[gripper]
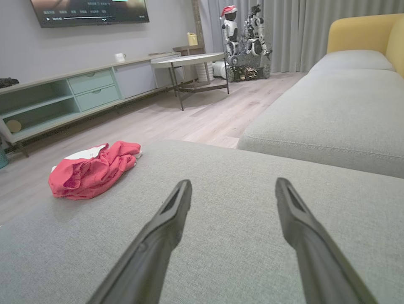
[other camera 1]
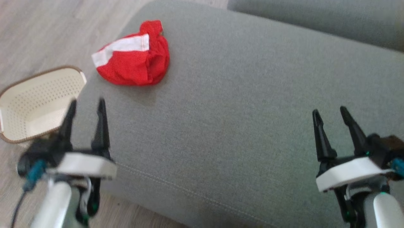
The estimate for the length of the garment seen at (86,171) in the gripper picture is 7.9 inches.
